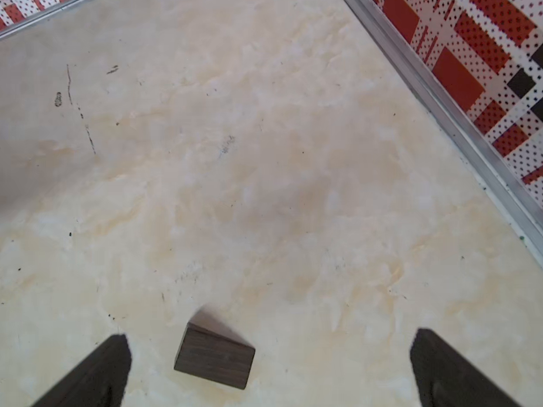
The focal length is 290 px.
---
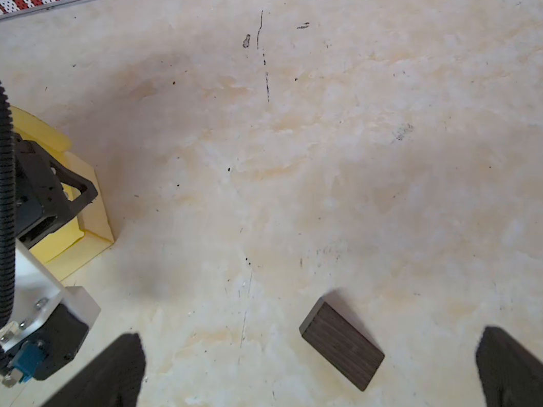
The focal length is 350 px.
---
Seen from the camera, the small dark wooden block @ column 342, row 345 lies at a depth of 26 cm.
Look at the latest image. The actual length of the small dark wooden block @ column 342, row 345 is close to 6 cm.
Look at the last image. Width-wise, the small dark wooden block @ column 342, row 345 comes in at 3 cm.
